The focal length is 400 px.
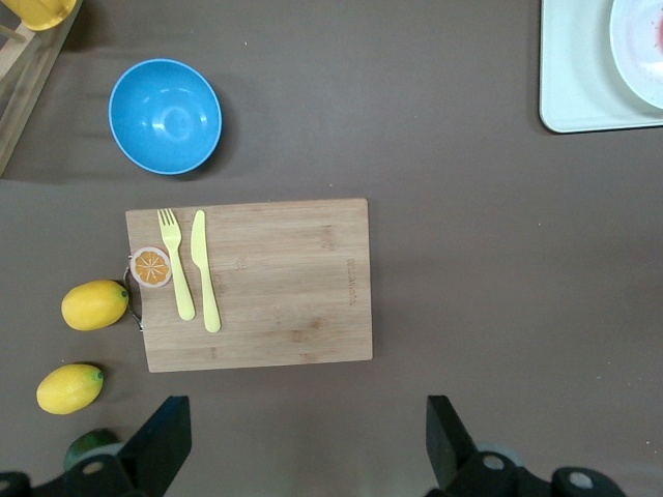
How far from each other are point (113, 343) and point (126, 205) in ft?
0.677

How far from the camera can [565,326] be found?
610mm

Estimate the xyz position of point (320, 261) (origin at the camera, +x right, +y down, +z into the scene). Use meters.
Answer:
(-0.020, 0.012, 0.568)

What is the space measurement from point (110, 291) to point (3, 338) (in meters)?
0.203

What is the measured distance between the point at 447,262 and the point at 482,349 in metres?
0.150

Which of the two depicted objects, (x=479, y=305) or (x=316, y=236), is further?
(x=479, y=305)

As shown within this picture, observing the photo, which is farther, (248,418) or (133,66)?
(248,418)

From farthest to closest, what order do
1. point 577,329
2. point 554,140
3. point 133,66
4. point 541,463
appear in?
point 541,463 → point 577,329 → point 554,140 → point 133,66

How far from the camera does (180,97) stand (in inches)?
20.41

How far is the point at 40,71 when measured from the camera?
508 millimetres

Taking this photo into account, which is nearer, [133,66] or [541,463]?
[133,66]

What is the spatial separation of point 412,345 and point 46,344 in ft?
1.783

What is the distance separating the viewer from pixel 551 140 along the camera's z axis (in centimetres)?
56.0

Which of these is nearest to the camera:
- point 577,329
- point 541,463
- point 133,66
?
point 133,66

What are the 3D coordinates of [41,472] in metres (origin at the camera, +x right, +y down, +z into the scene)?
(-0.457, 0.343, 0.623)

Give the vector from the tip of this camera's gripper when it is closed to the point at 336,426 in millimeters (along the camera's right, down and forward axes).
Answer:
(12, 209, 462)

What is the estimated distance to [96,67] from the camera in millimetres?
522

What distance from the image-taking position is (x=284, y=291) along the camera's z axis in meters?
0.573

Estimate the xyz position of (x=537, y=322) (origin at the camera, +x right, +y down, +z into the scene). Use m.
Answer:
(0.308, 0.106, 0.607)

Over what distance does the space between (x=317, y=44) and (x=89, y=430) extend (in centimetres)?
65.9

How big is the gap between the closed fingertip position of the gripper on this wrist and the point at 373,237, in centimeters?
42.5

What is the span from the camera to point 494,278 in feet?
1.944

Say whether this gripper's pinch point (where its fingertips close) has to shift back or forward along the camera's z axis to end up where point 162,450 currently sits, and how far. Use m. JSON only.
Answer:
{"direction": "back", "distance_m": 0.038}

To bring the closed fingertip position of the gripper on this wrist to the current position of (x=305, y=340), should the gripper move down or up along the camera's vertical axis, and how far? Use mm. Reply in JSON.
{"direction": "down", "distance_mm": 65}

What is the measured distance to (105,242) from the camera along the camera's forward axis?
563 millimetres

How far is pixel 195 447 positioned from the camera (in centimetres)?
62.5

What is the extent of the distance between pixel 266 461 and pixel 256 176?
44.3 centimetres
